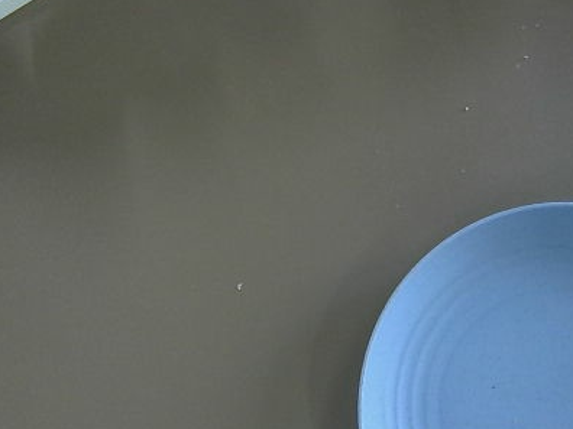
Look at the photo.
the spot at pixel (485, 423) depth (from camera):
36.0 cm
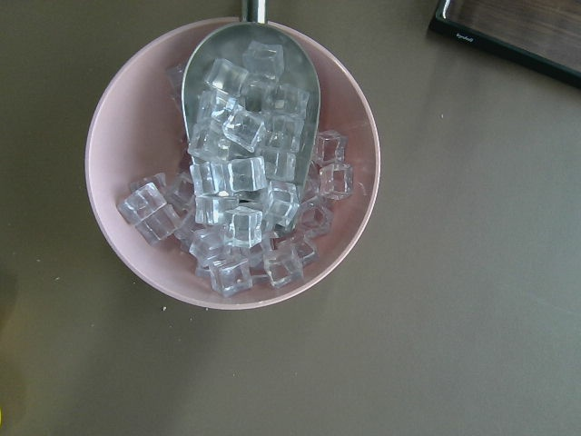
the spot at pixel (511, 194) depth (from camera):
37.7 cm
